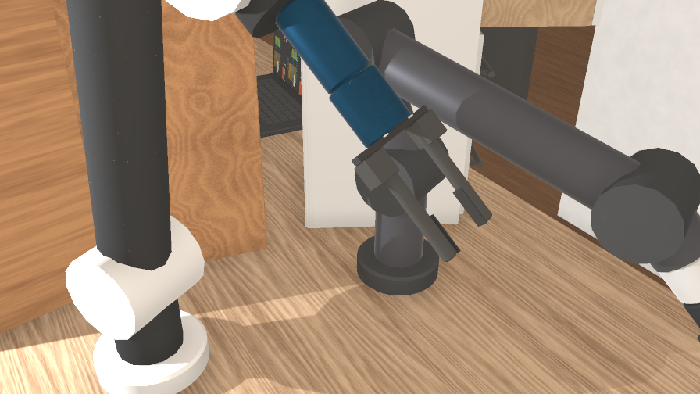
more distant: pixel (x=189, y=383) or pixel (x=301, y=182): Pixel (x=301, y=182)
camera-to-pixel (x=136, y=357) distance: 827 mm
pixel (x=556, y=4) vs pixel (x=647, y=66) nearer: Pixel (x=556, y=4)
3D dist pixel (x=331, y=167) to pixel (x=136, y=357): 440 mm
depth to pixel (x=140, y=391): 814 mm
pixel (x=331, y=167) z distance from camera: 1104 mm
